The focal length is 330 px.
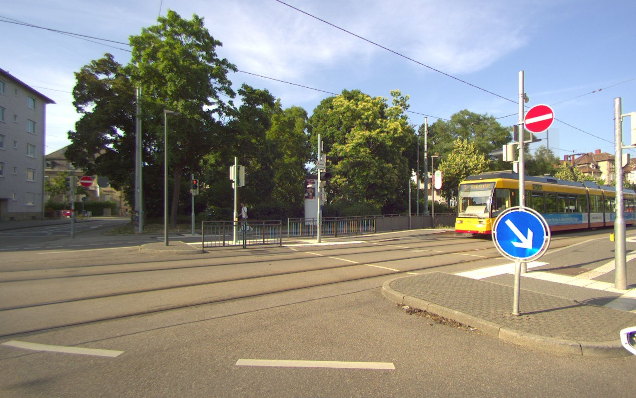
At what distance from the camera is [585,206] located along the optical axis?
22904 millimetres

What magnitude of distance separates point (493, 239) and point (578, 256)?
6551 mm

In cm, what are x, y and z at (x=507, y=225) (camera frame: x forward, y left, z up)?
(426, -245, -30)

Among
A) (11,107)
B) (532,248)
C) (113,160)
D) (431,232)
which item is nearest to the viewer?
(532,248)

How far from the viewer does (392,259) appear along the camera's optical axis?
9.07 m

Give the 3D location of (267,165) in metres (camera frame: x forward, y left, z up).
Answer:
(26.36, 4.28, 2.79)

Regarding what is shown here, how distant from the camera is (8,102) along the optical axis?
3641 centimetres

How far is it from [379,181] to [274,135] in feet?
35.6

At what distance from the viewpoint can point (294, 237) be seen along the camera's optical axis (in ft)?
47.5

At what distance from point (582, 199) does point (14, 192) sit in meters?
55.6

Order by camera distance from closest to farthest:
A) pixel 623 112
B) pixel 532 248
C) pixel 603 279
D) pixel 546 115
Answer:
pixel 532 248 < pixel 623 112 < pixel 603 279 < pixel 546 115

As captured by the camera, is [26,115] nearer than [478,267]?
No

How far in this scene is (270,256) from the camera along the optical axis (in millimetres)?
9398

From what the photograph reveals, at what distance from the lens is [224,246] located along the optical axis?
11.1m

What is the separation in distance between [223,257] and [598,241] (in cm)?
1247

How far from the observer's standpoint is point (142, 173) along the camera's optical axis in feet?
75.1

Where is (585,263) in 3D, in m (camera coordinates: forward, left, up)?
(8.09, -6.57, -1.49)

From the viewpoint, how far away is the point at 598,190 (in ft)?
81.8

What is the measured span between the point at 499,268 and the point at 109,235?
56.0 ft

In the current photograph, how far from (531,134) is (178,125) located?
1527 cm

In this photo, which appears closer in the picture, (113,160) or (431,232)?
(431,232)

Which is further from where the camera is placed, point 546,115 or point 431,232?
point 431,232

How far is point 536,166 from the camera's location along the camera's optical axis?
50264 millimetres
